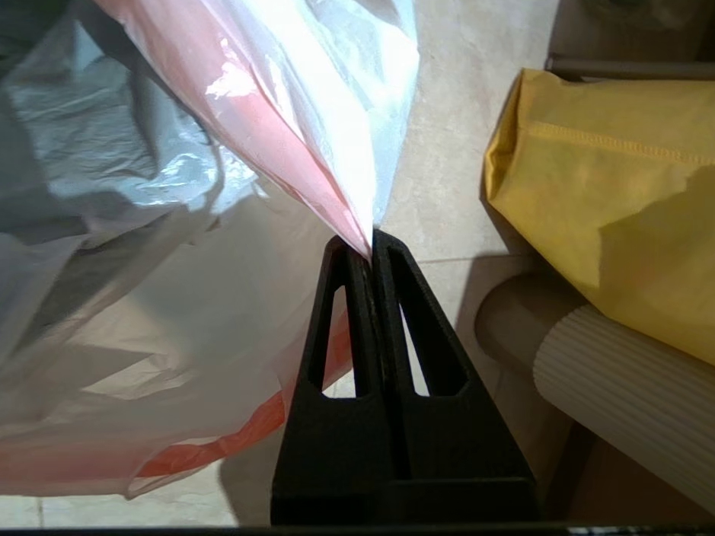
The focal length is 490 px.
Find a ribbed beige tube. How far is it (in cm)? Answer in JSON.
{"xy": [661, 407], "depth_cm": 46.7}
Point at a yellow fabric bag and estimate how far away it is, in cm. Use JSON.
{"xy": [661, 201], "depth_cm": 43.9}
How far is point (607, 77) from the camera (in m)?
0.502
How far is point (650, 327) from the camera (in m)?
0.493
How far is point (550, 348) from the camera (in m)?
0.561
